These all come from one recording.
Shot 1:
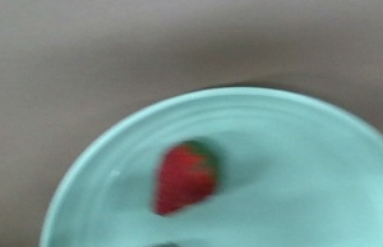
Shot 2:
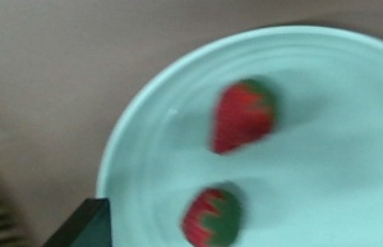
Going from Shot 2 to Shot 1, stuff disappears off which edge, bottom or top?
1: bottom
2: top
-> 1: bottom
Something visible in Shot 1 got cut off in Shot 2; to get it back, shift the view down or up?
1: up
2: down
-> 1: up
